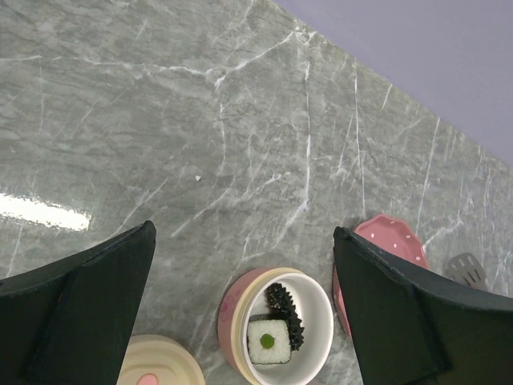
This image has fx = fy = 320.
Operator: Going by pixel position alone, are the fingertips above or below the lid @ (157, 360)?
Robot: The fingertips appear above the lid @ (157, 360) in the photo.
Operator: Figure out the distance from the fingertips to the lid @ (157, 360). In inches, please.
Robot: Close to 7.6 in.
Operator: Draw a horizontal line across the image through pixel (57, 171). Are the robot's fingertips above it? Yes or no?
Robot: No.
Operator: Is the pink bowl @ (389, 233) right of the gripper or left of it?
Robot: I'd say right.
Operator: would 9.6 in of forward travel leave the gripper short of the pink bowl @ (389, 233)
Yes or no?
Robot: No
